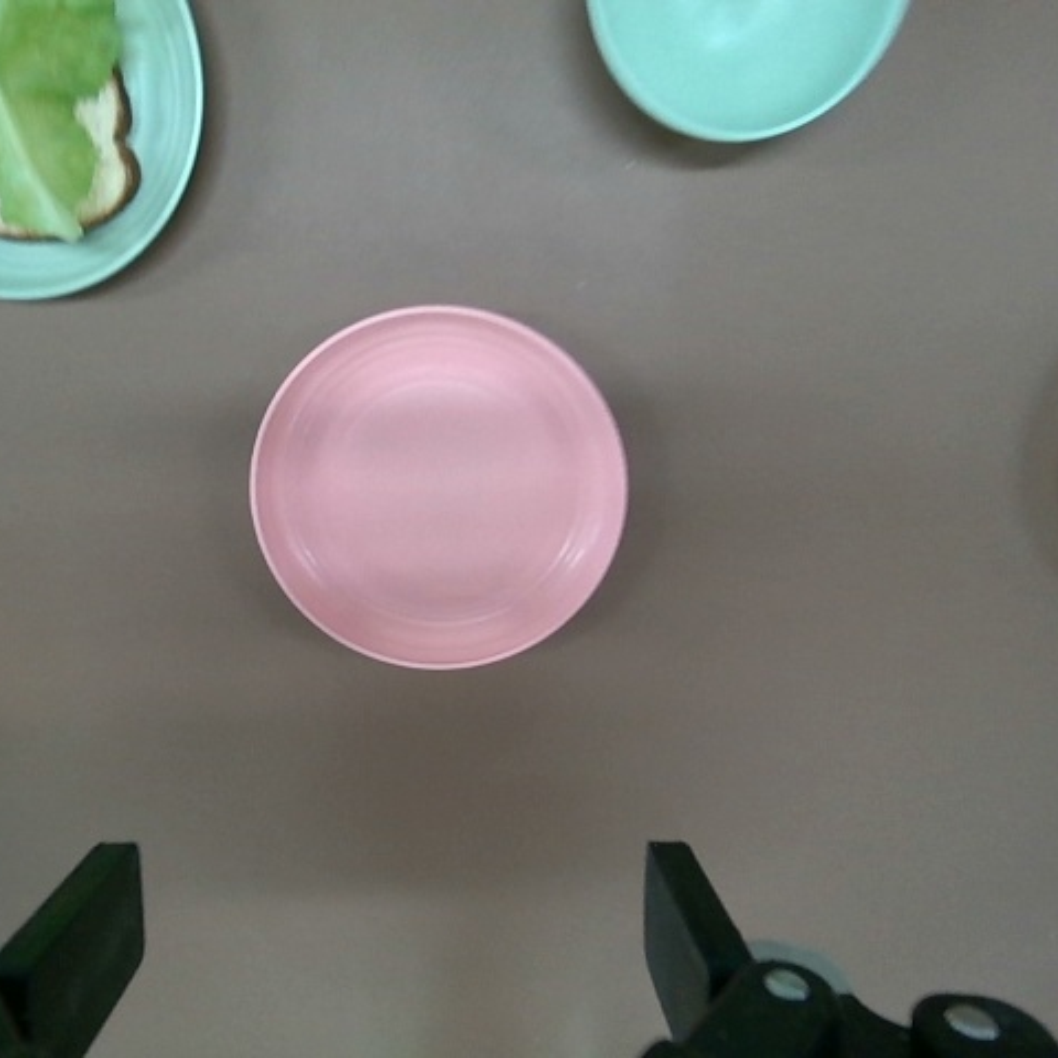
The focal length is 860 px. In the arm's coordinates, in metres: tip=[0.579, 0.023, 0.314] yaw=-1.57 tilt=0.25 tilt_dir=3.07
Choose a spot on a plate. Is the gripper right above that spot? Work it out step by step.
Plate: pixel (437, 486)
Where the gripper would land: (439, 455)
Offset right in the image ≈ -0.002 m
Offset up in the image ≈ -0.018 m
Image right, in the arm's axes = (cos(yaw), sin(yaw)) = (cos(-1.57), sin(-1.57)) = (0.001, -1.000)
Image up, in the arm's axes = (-sin(yaw), cos(yaw)) = (1.000, 0.001)
Move = offset right × image right + offset up × image up = -0.002 × (0.001, -1.000) + (-0.018) × (1.000, 0.001) = (-0.018, 0.002) m
New position = tip + move = (0.579, 0.023) + (-0.018, 0.002) = (0.561, 0.025) m
Distance to move = √((-0.018)² + 0.002²) = 0.018 m
Lined up (within 0.02 m)? 0.018 < 0.02, so yes
